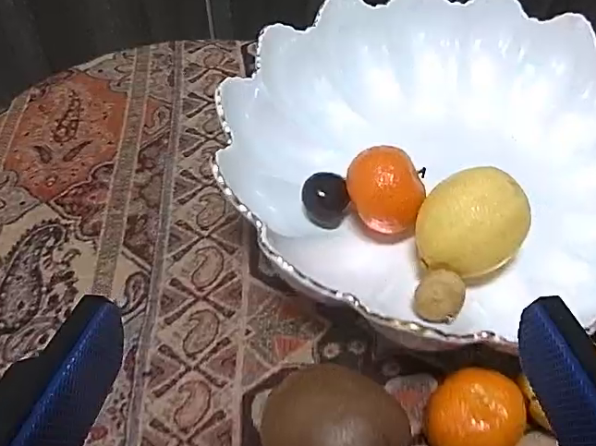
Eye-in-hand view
- Suppose the picture is mirrored left-to-right. Is the lemon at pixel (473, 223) then to the left or right of the dark fruit at pixel (324, 190)?
= left
- If you stuck a marker halfway between the lemon and the dark fruit at pixel (324, 190), which side of the marker would the lemon be on, left or right?
= right
- If this photo were rotated 180 degrees, which side would the smaller orange at pixel (478, 407) be on, right or left?
= left
- If you cropped rows off the bottom of the photo one at a time, which of the dark fruit at pixel (324, 190) or the smaller orange at pixel (478, 407) would disappear first?
= the smaller orange
